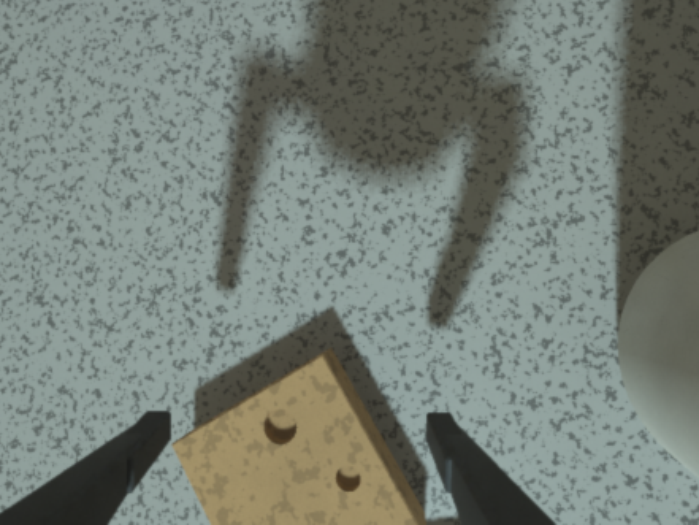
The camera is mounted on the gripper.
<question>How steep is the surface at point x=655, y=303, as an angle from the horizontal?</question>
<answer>86 degrees</answer>
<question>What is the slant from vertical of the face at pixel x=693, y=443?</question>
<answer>3 degrees</answer>
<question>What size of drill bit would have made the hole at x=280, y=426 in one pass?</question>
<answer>1 cm</answer>
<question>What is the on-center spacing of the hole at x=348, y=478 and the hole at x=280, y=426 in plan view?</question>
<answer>3 cm</answer>
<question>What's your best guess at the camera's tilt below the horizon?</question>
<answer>82 degrees</answer>
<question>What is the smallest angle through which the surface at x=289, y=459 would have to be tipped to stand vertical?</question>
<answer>90 degrees</answer>
